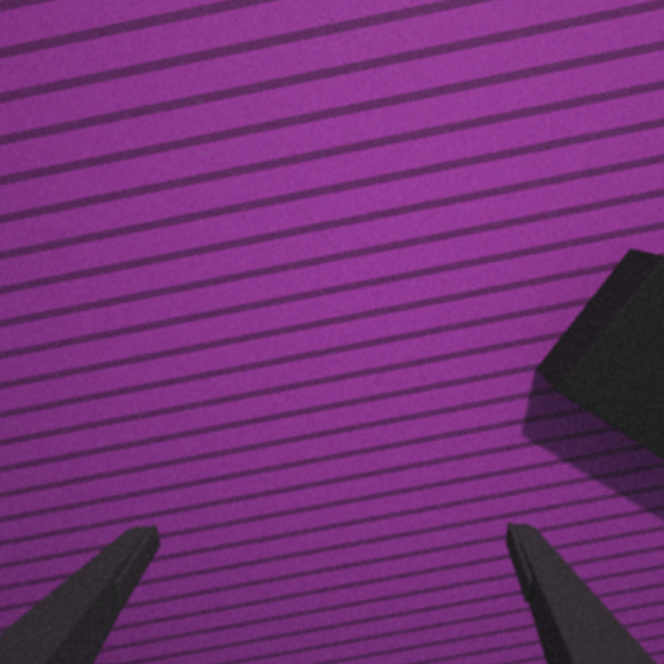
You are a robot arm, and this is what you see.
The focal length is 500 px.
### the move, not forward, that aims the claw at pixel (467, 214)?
right by 1.8in, up by 2.0in

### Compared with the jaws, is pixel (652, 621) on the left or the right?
right

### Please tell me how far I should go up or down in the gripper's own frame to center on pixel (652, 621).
down by 6.8in

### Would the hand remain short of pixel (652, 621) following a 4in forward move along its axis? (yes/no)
yes

